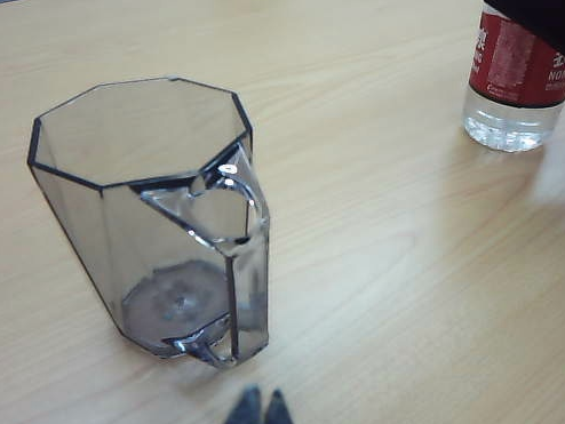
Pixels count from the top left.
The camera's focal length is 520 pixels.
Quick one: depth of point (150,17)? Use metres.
0.582
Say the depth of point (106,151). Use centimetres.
22.9
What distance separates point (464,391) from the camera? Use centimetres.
22.1
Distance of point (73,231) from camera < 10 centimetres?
no
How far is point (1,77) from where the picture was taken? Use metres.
0.467
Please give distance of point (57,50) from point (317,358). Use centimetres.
42.2
